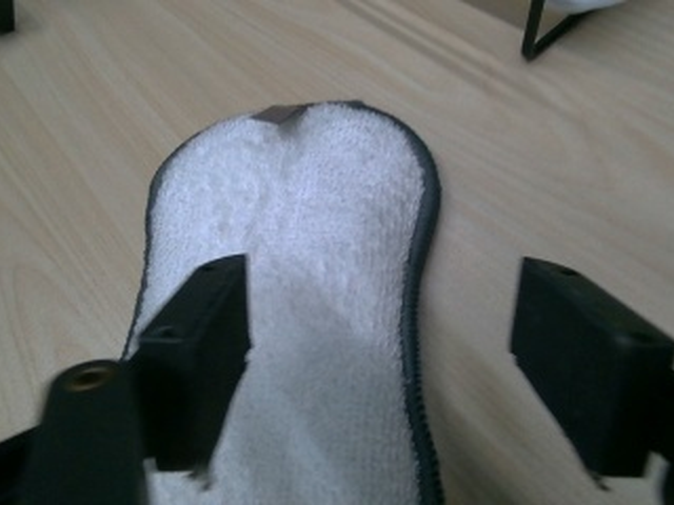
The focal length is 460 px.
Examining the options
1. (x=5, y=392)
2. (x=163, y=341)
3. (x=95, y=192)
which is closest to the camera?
(x=163, y=341)

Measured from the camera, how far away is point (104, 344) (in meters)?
0.15

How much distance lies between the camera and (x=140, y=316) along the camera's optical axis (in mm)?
144

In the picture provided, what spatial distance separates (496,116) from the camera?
0.538ft

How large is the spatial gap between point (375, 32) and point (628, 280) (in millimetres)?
138

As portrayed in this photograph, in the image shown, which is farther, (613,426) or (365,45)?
(365,45)

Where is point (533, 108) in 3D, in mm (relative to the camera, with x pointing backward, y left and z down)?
(-163, -70, -51)

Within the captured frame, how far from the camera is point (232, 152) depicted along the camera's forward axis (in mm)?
170

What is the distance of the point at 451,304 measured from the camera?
0.14m

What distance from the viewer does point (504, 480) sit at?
4.50 inches

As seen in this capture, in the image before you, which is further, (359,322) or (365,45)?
(365,45)

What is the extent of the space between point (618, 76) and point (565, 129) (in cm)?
3.0

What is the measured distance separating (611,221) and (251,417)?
0.392ft

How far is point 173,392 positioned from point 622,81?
17.6cm

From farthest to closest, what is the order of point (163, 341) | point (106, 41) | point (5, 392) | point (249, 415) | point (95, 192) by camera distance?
point (106, 41)
point (95, 192)
point (5, 392)
point (249, 415)
point (163, 341)

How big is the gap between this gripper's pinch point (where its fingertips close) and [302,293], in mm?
34

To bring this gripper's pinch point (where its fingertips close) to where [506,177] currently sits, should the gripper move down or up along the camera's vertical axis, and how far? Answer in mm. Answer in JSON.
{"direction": "up", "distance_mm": 31}

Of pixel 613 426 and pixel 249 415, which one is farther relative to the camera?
pixel 249 415

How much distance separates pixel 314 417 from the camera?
0.12 meters

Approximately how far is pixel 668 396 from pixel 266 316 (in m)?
0.10

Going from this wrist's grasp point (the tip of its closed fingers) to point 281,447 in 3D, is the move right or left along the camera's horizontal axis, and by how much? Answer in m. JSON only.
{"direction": "left", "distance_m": 0.023}

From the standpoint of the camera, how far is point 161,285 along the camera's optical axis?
0.486ft

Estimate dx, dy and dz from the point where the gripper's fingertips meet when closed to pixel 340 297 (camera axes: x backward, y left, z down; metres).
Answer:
(-0.024, 0.008, 0.007)

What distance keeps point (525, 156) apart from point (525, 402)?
8.1 cm

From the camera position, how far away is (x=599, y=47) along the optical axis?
0.17 m

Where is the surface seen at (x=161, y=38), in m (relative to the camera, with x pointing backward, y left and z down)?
(-0.221, 0.085, -0.104)

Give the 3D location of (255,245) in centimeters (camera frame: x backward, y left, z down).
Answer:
(-14.8, 2.6, -0.2)
